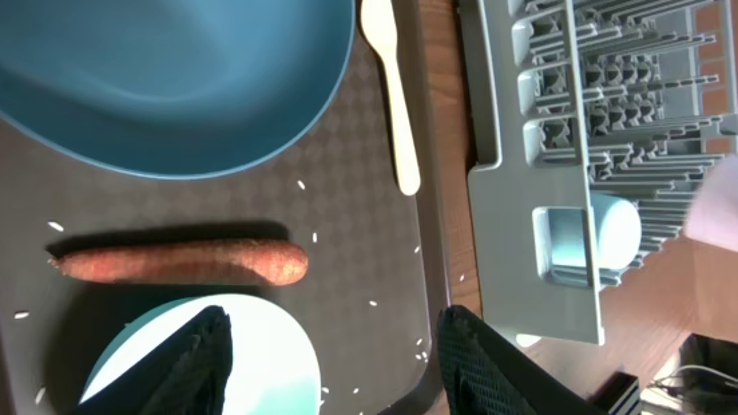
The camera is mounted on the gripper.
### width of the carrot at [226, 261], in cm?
2 cm.

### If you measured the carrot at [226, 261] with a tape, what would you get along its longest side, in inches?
5 in.

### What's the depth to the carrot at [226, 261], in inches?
9 in.

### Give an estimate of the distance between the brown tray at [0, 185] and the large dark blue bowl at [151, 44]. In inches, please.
4 in.

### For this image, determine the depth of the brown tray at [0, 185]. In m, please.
0.19 m.

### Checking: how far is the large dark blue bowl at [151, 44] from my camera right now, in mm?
229 mm.

